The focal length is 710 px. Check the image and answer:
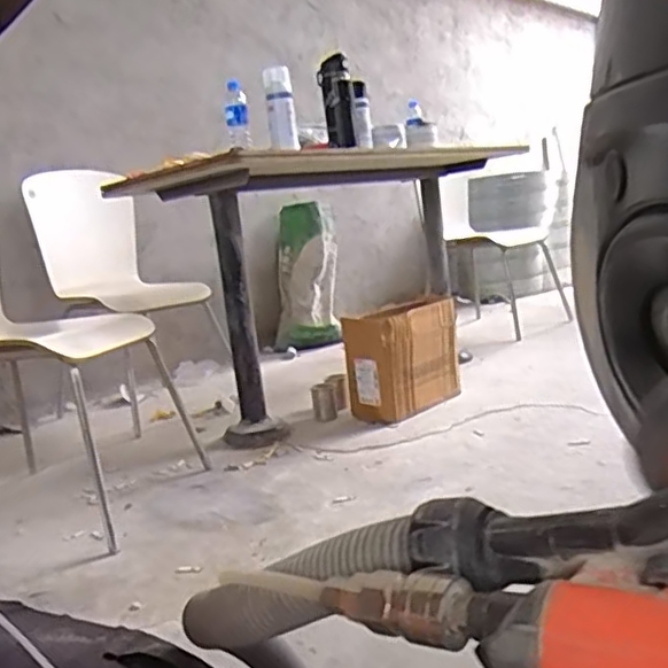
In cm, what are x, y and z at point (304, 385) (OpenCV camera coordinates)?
(-10.5, 18.4, 254.5)

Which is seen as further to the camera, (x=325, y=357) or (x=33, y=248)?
(x=325, y=357)

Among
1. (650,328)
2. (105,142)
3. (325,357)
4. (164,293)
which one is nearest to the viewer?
(650,328)

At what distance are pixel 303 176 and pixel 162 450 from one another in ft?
2.60

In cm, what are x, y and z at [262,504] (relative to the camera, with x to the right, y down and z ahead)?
(-14.5, 34.5, 143.2)

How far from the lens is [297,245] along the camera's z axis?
2825 mm

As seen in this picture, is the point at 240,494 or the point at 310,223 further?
the point at 310,223

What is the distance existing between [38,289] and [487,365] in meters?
1.40

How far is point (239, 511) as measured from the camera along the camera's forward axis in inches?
55.65

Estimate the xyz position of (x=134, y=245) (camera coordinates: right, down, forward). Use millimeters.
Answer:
(-664, -297, 2360)

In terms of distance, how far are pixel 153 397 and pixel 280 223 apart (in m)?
0.93

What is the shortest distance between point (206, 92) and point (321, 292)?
86.8 centimetres

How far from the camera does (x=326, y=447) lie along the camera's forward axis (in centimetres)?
170.7

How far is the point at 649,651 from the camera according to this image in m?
0.21

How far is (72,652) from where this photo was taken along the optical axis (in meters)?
0.45

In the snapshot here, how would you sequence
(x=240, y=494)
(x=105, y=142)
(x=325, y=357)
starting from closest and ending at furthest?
(x=240, y=494), (x=105, y=142), (x=325, y=357)

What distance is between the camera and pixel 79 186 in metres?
2.28

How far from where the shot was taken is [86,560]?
1.31 metres

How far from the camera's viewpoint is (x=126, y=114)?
243.7 cm

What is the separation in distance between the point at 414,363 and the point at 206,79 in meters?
1.42

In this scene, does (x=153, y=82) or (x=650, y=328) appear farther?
(x=153, y=82)

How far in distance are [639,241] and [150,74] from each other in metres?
2.42

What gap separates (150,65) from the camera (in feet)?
8.21
